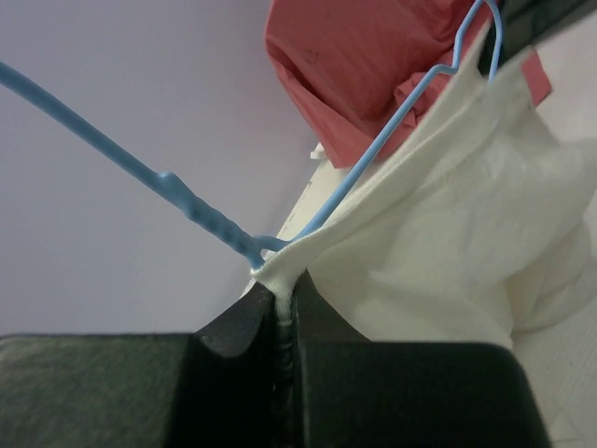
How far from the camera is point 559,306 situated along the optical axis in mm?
373

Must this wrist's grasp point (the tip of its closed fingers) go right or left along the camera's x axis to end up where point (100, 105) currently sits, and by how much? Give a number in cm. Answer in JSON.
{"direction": "left", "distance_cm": 32.5}

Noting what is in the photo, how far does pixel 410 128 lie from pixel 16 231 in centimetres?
67.5

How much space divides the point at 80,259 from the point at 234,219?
28.7 cm

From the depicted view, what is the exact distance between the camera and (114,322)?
2.187 feet

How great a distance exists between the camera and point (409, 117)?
26.02 inches

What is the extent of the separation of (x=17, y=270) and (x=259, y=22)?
0.610 m

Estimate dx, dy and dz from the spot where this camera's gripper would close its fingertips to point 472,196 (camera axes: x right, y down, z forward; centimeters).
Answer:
(9.5, -4.0, 3.9)

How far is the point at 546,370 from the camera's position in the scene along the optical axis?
14.38 inches

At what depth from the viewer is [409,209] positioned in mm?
170

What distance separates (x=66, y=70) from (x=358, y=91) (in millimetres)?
468

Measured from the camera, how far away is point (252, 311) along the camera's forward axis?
0.094 meters

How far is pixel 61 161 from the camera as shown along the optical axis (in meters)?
0.573

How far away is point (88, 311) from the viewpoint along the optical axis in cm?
63.8

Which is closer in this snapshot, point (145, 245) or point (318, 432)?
point (318, 432)

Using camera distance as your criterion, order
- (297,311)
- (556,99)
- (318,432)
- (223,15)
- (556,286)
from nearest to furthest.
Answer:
(318,432) < (297,311) < (556,286) < (556,99) < (223,15)

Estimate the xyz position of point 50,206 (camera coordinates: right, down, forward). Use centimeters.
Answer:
(-40.7, -3.2, 57.7)

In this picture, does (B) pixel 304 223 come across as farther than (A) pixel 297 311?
Yes

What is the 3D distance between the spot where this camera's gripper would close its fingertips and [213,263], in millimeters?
636

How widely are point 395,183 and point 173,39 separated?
0.617 meters

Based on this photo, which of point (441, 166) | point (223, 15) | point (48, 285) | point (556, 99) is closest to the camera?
point (441, 166)

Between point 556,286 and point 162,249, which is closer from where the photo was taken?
point 556,286

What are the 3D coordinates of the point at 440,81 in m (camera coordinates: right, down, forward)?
(0.229, -0.243, 0.605)

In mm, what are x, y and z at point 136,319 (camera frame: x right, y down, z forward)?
(-320, 177, 689)

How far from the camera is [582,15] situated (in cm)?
22.6

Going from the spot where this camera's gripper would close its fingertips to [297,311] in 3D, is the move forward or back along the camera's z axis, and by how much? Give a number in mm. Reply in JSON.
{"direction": "back", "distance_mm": 55}
